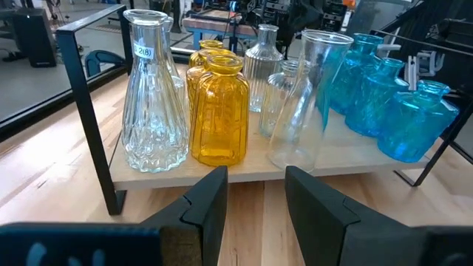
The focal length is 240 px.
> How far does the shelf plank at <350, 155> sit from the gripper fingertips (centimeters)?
Distance is 24.5 cm.
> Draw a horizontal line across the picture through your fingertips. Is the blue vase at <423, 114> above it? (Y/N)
Y.
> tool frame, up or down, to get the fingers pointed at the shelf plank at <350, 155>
The gripper should go down.
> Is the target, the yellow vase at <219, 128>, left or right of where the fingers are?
I'm going with left.
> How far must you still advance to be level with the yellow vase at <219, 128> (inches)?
5.5 in forward.
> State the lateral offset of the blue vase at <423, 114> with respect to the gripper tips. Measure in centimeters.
Approximately 21.1 cm right.
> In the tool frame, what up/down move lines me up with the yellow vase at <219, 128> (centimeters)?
Shift 2.3 cm down.
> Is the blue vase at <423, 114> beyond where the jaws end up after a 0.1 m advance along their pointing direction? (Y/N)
Y
